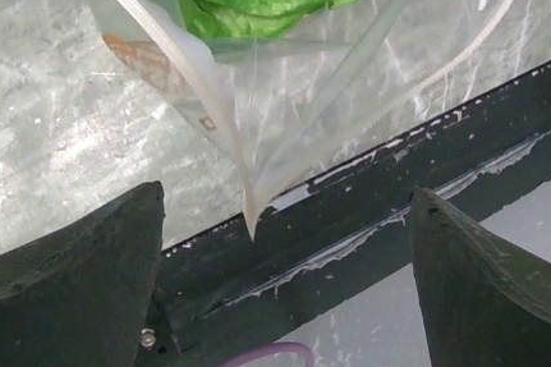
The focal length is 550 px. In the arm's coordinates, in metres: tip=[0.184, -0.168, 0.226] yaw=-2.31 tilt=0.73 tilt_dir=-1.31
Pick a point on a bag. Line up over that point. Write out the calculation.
Bag: pixel (280, 79)
Spot straight below the gripper: (145, 64)
Error right in the picture ≈ 0.089 m
Error up in the picture ≈ -0.016 m
Picture right, in the arm's axes = (cos(yaw), sin(yaw)) = (cos(-2.31), sin(-2.31)) = (-0.674, -0.739)
Picture up, in the arm's axes = (-sin(yaw), cos(yaw)) = (0.739, -0.674)
Move = error right × picture right + error up × picture up = 0.089 × (-0.674, -0.739) + (-0.016) × (0.739, -0.674) = (-0.072, -0.055) m
New position = tip + move = (0.184, -0.168) + (-0.072, -0.055) = (0.112, -0.223) m
Length of the move = √((-0.072)² + (-0.055)²) = 0.091 m
Lined up already (within 0.02 m)? 0.091 ≥ 0.02, so no
